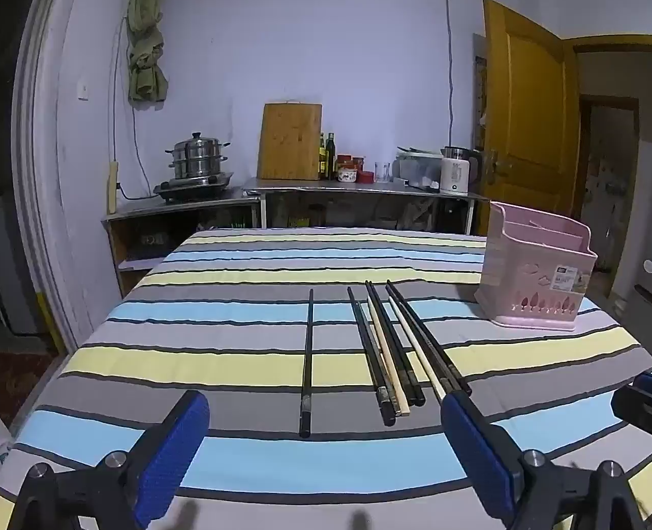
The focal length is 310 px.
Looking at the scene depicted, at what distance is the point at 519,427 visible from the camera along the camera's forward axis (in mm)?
193

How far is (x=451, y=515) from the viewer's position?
13.3 cm

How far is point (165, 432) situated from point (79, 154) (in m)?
1.369

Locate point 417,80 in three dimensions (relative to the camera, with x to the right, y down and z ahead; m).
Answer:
(0.538, -1.130, 1.593)

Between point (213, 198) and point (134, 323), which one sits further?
point (213, 198)

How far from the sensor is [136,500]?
4.7 centimetres

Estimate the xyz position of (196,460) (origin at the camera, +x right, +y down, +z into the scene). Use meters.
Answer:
(-0.090, 0.130, 0.169)

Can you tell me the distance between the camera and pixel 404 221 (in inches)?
68.12

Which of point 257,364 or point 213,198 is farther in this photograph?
point 213,198

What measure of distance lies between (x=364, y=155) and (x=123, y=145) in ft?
4.307

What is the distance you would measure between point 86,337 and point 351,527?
1407mm

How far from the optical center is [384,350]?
29.4 centimetres

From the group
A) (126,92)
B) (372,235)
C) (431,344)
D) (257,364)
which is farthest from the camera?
(126,92)

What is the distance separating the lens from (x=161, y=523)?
0.390ft

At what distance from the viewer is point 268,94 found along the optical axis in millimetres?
1531

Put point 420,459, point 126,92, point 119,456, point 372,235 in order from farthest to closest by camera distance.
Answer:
1. point 126,92
2. point 372,235
3. point 420,459
4. point 119,456

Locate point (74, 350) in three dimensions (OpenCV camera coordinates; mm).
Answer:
(-1100, 329, 996)

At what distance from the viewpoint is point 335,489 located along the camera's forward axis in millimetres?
158

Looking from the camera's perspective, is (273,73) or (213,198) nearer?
(213,198)

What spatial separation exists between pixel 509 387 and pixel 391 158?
169.6 cm

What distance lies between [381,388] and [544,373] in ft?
0.588

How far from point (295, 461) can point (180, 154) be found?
143.8 cm

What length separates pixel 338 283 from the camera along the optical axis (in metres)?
0.439
